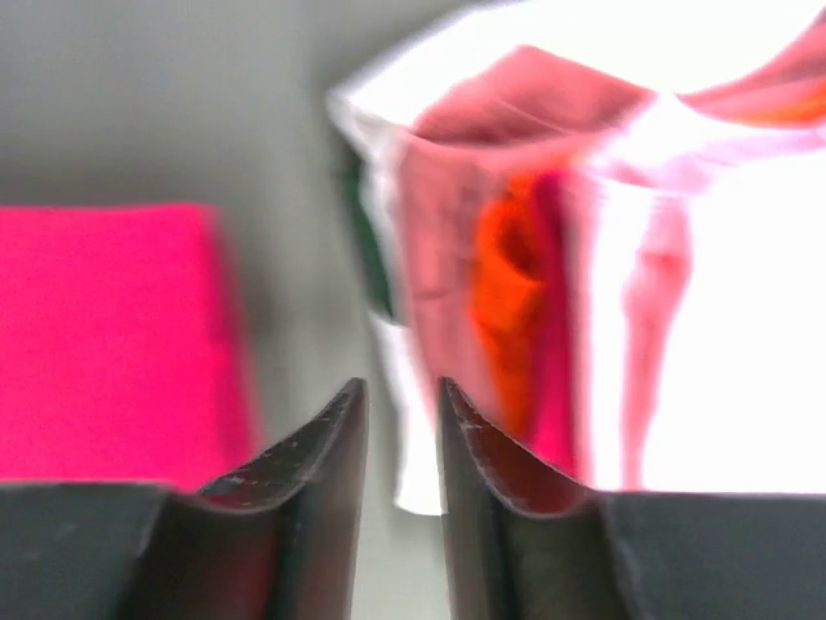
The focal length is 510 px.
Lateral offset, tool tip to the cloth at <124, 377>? 62 millimetres to the left
